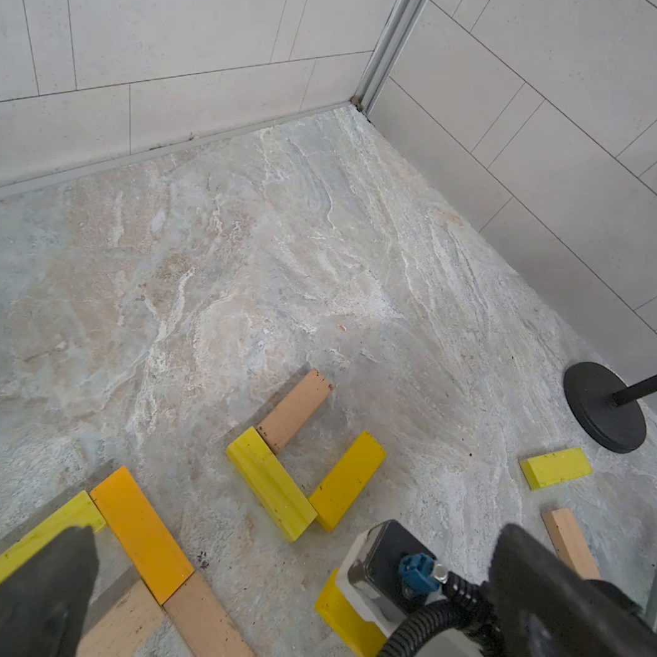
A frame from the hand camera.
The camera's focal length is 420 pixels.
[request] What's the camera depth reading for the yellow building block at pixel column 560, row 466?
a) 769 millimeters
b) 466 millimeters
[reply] b
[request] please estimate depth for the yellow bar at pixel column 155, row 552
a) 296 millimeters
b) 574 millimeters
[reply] a
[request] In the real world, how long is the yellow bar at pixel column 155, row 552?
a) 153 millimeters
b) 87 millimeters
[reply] b
